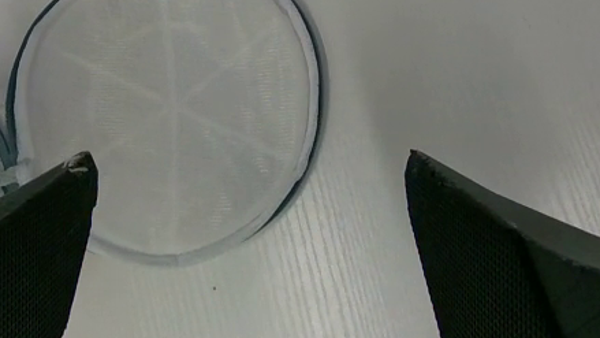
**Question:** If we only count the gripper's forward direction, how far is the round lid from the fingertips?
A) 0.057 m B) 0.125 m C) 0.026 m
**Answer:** B)

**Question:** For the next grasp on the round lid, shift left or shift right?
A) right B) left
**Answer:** B)

